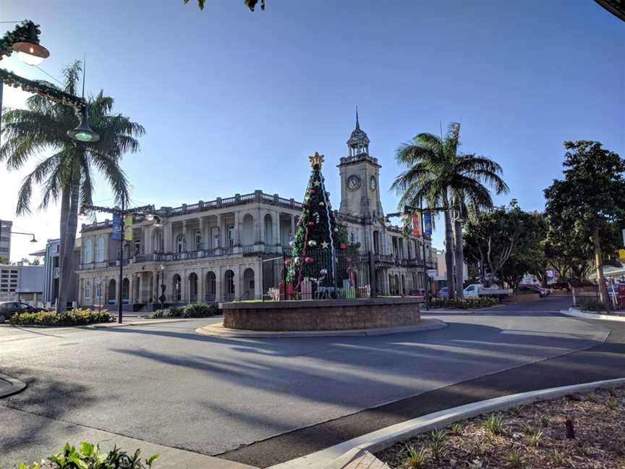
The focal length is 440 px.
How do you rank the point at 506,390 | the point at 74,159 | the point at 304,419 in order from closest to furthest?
the point at 304,419
the point at 506,390
the point at 74,159

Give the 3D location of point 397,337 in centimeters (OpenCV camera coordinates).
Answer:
(250, 303, 1309)

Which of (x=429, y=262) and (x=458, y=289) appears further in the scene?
(x=429, y=262)

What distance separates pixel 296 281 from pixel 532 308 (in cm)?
1856

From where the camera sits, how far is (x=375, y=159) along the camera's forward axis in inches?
2295

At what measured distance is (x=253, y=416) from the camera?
5.46 m

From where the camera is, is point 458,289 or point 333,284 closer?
point 333,284

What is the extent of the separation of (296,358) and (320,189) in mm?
10049

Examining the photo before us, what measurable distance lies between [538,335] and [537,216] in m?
36.9

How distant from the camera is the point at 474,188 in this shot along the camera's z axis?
28.8m

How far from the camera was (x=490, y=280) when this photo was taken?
4666 centimetres

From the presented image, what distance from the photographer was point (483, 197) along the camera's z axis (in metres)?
28.6

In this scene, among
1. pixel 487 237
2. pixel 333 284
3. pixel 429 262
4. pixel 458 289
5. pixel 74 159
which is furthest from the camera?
pixel 429 262

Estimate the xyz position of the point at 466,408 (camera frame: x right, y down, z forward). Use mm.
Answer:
(1747, 1968, 5031)

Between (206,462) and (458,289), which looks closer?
(206,462)

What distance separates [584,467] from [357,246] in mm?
40145

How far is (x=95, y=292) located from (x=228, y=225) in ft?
68.1

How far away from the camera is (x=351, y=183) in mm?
57875

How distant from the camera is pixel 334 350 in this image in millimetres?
10695

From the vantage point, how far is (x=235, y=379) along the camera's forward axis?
7.67 m

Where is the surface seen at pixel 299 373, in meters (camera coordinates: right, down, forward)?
(-0.24, 2.51, 8.02)

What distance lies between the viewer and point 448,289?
30438 mm

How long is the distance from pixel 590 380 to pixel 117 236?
26.6 m
